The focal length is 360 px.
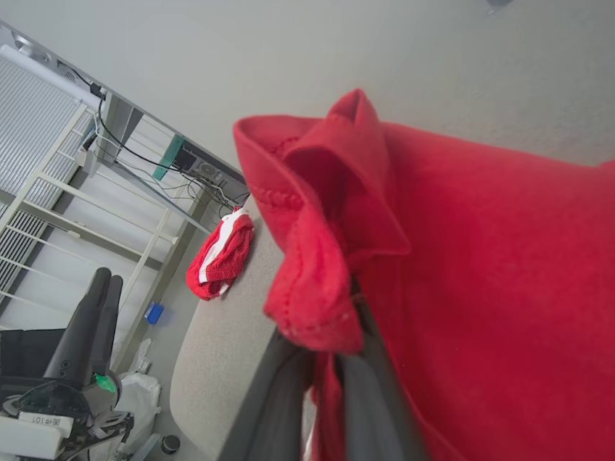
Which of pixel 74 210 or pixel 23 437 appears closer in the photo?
pixel 23 437

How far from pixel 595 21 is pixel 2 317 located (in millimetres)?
2805

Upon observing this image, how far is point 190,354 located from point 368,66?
66.4cm

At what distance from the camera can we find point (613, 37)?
20.0 cm

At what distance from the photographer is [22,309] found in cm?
215.1

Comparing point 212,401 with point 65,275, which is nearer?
point 212,401

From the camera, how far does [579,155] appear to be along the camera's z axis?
18.1 centimetres

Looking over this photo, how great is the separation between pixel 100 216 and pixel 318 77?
208.8 cm

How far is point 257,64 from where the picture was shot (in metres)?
0.869

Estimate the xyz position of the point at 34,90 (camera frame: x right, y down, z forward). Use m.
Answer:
(-1.670, -0.859, 2.249)

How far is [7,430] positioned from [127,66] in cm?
104.4

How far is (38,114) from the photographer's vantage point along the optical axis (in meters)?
2.265

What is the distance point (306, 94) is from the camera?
2.968ft

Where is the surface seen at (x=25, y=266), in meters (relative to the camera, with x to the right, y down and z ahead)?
(-1.703, 0.217, 2.177)

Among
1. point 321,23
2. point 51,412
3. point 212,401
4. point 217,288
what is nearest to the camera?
point 51,412

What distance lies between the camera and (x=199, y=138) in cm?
124.5

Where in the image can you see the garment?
[510,285]

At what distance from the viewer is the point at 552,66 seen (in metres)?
0.229
